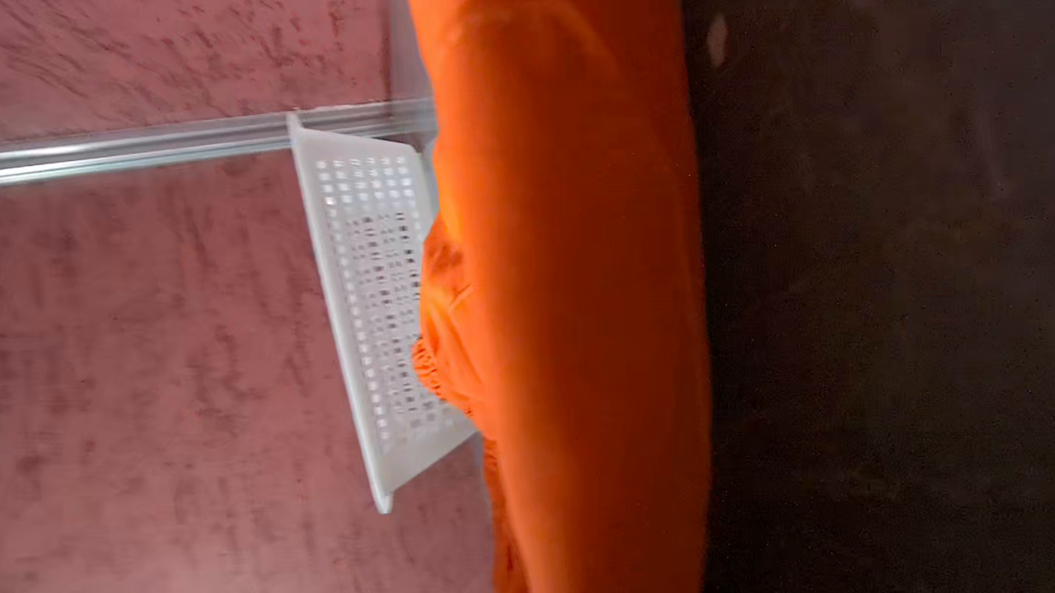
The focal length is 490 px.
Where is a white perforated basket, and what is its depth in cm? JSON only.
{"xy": [364, 185], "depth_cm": 46.5}
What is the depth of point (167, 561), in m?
0.60
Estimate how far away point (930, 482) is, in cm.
6.9
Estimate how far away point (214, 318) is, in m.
0.66
